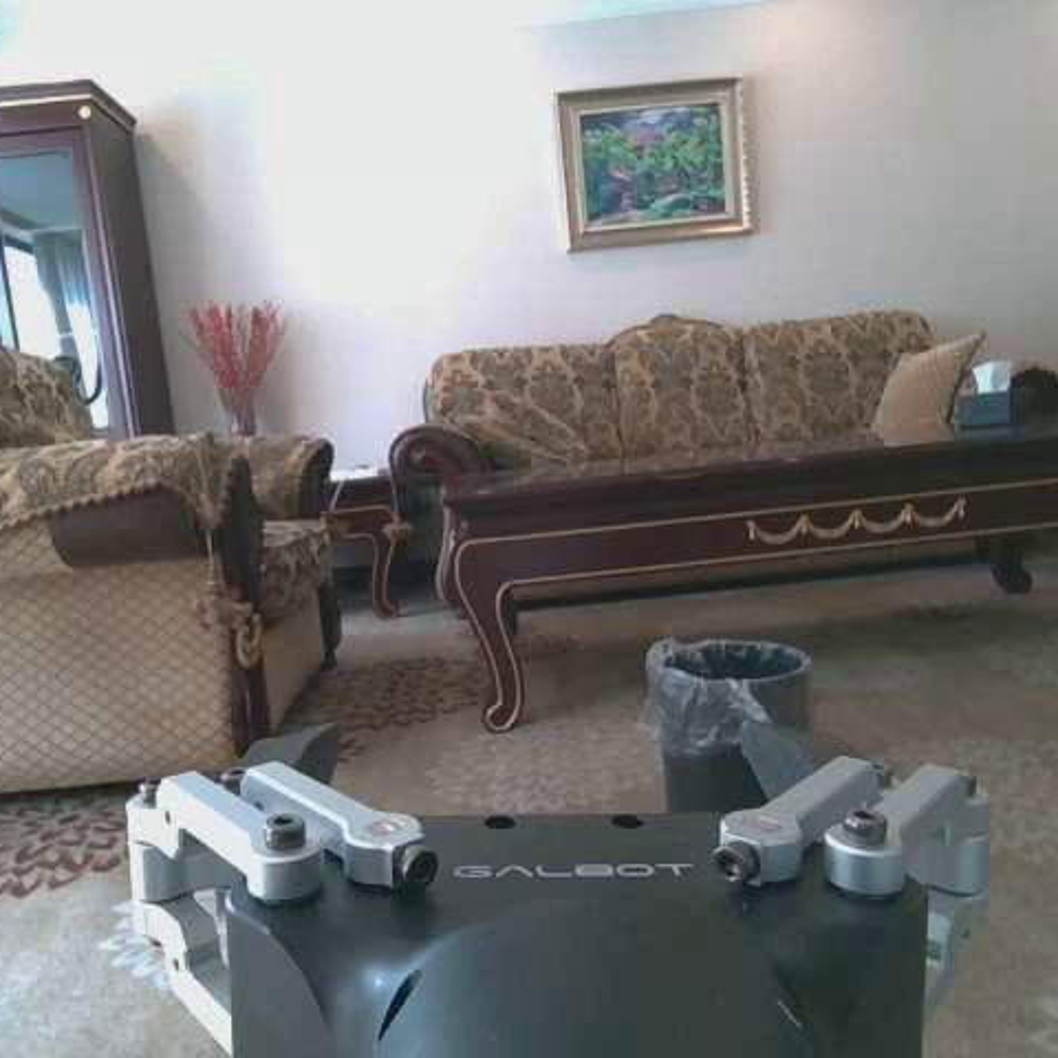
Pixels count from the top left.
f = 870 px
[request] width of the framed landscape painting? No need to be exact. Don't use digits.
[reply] seventy-six centimetres
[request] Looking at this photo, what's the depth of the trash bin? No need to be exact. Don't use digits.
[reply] one hundred fourteen centimetres
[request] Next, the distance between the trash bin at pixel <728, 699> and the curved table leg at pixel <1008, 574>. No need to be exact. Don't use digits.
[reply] one hundred eighty centimetres
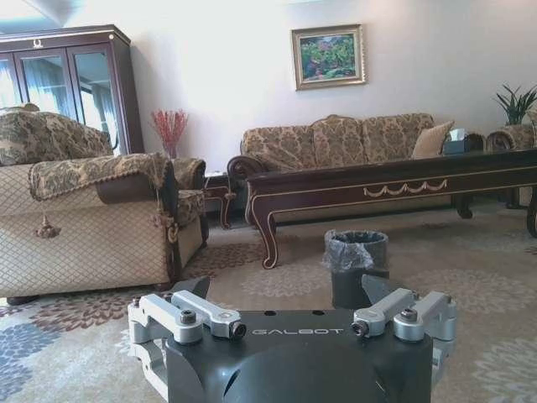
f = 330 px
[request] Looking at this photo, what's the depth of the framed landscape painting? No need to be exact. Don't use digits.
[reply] three hundred sixty-four centimetres
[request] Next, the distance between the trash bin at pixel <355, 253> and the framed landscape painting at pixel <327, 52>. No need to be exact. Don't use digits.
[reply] three hundred thirteen centimetres
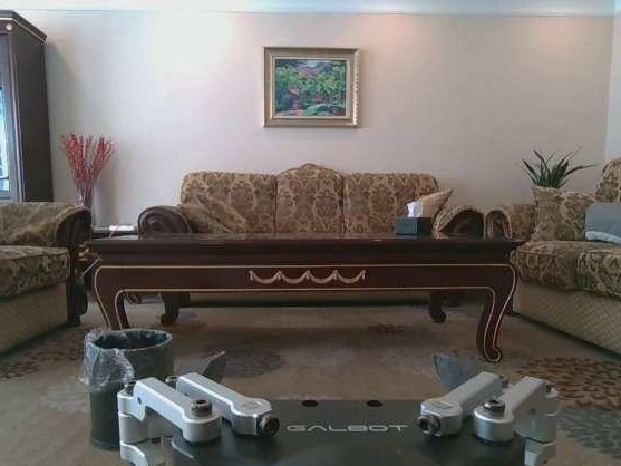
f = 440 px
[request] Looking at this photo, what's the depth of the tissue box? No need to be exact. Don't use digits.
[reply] two hundred centimetres
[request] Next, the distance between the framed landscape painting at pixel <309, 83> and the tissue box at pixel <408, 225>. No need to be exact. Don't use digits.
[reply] two hundred fourteen centimetres
